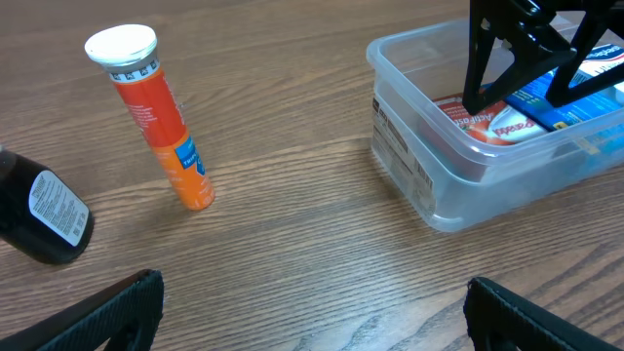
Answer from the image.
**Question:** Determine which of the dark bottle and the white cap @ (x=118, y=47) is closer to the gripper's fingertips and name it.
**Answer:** the white cap

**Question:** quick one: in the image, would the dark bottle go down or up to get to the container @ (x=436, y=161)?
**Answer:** up

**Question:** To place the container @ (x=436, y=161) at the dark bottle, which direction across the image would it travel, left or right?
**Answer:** left

